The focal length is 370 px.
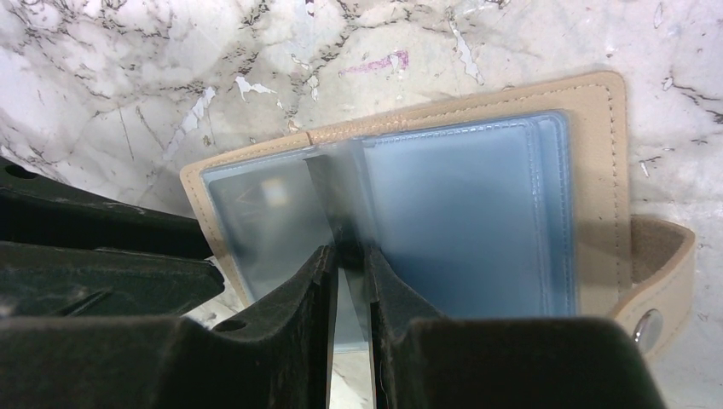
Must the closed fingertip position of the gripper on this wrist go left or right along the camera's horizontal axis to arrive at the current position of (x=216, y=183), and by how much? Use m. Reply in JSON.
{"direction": "left", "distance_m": 0.053}

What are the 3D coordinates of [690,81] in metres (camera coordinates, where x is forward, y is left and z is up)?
(0.088, -0.078, 0.030)

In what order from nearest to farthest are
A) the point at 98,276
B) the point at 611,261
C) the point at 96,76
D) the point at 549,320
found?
1. the point at 549,320
2. the point at 611,261
3. the point at 98,276
4. the point at 96,76

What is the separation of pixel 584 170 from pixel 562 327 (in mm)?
83

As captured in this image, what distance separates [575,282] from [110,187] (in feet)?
0.847

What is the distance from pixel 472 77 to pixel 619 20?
3.7 cm

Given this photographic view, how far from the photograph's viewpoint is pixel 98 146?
22.1cm

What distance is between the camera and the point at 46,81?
0.221 m

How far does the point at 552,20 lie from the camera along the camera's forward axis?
96mm

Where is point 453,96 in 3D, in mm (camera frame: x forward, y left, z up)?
(115, -28, 34)

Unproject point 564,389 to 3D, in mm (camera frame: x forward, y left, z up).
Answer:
(29, -16, -15)

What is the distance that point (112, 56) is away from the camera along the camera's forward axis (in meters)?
0.184

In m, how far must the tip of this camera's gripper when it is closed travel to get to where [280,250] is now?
0.029

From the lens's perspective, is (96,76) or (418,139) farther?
(96,76)

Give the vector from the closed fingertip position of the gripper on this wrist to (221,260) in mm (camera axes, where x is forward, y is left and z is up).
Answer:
(12, 57, -5)

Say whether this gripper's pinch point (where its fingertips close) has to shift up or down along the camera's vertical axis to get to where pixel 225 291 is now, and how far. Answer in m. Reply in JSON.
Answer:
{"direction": "down", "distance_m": 0.031}

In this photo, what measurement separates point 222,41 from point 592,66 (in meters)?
0.131

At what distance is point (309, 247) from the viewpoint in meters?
0.148

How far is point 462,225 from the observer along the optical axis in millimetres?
117

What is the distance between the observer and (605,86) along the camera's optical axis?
9.4 cm

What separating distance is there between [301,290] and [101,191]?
21.7cm

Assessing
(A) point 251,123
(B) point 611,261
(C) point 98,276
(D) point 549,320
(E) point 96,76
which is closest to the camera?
(D) point 549,320

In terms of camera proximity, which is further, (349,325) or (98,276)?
(349,325)

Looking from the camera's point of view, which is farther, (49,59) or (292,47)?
(49,59)

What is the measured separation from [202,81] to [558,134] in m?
0.143

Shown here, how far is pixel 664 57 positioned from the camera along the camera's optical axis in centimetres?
8.8

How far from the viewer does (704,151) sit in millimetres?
91
